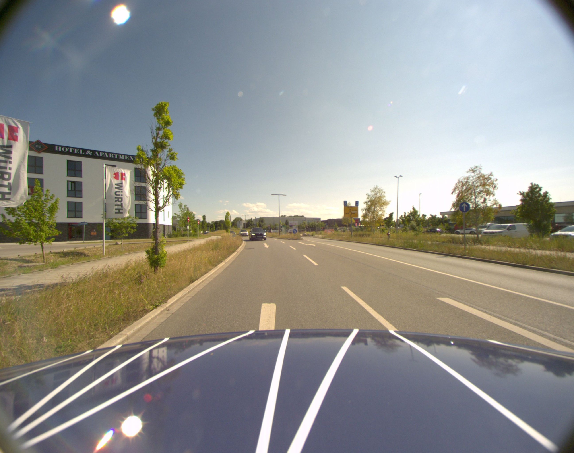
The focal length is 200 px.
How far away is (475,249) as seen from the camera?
37.2ft

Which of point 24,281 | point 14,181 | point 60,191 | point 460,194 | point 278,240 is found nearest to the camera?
point 24,281

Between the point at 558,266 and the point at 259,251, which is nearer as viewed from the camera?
the point at 558,266

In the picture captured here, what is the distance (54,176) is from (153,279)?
40.4 meters

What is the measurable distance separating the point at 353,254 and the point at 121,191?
17.4 metres

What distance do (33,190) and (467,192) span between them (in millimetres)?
29178

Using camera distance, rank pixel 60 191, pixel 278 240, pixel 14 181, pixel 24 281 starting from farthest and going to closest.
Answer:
pixel 60 191, pixel 278 240, pixel 14 181, pixel 24 281

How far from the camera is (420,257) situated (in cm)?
1059

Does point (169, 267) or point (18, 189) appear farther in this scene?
point (18, 189)

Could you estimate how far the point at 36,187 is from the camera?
11.2m

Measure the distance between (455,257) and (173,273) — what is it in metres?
12.2

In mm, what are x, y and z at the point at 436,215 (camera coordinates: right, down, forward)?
(44832, -3933, 60832)

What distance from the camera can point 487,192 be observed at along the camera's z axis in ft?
54.2

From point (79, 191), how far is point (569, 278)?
48.9 m

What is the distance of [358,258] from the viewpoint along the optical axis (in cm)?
1002

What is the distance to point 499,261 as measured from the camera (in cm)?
845

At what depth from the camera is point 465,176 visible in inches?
667

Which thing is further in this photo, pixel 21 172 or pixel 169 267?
pixel 21 172

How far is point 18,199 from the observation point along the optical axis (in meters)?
8.88

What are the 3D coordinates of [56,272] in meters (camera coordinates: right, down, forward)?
(-8.45, 1.59, 7.35)

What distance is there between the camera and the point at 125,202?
15451 millimetres

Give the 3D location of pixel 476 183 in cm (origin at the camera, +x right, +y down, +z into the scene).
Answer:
(1492, -357, 1598)

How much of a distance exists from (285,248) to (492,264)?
1110cm
